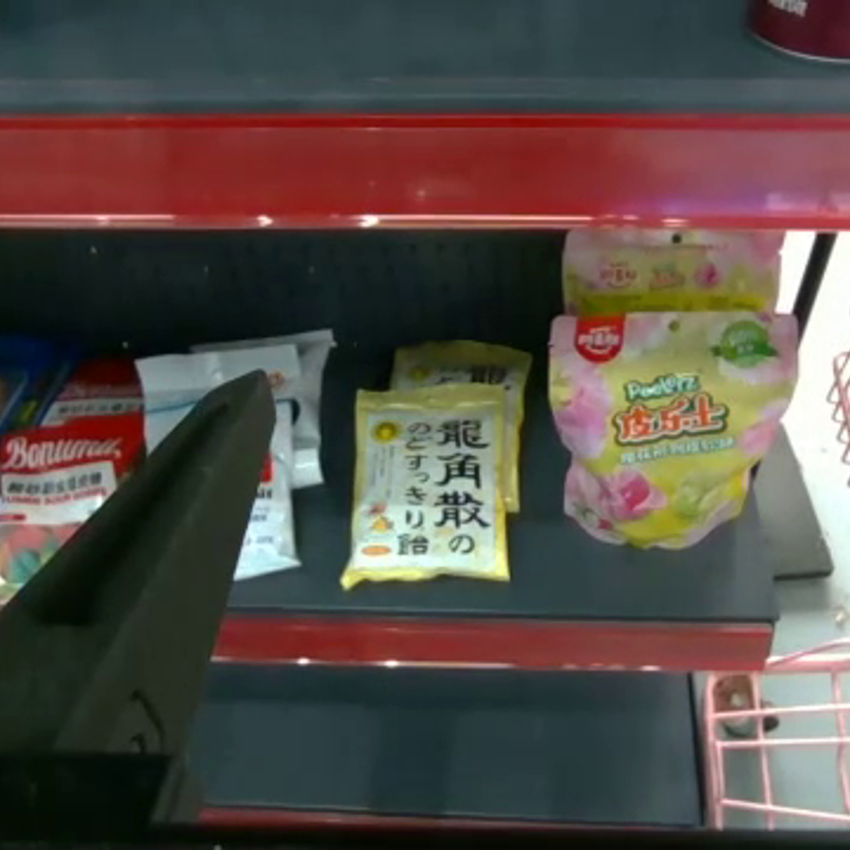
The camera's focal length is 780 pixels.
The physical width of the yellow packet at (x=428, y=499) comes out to 0.119 meters.
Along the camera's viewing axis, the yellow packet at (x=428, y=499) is 0.632 meters out.
